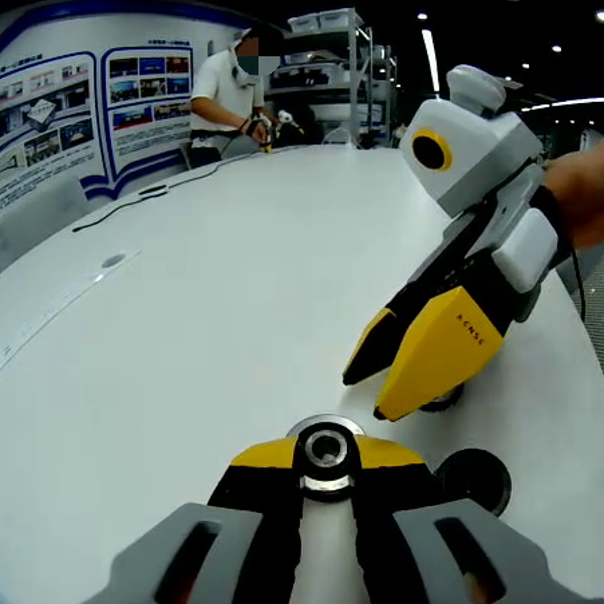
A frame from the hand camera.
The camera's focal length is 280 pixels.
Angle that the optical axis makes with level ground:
36 deg
